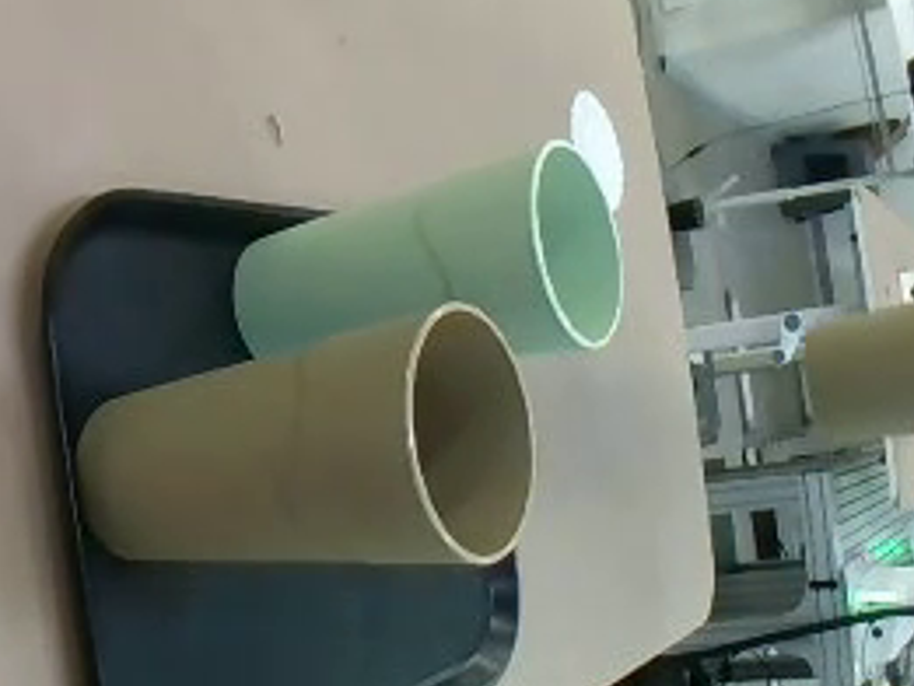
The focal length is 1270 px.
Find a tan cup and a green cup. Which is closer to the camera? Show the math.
Tan cup: at (379, 442), depth ≈ 38.6 cm
Green cup: at (513, 239), depth ≈ 47.7 cm
Compare the depths: 38.6 < 47.7
Closer to the camera: tan cup
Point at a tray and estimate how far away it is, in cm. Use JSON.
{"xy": [239, 677], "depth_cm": 54.9}
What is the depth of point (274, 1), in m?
0.618
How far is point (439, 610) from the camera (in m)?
0.693
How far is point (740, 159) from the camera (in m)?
4.569
